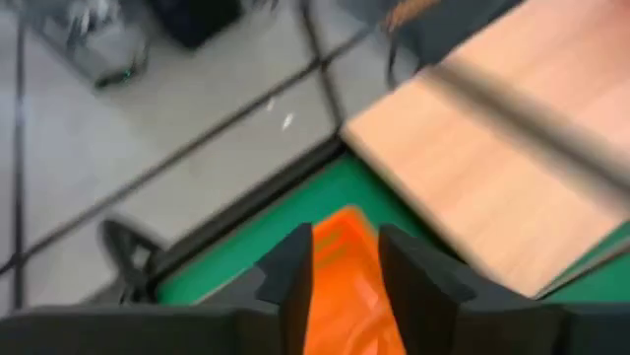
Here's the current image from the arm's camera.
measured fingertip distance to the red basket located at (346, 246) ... 16 centimeters.
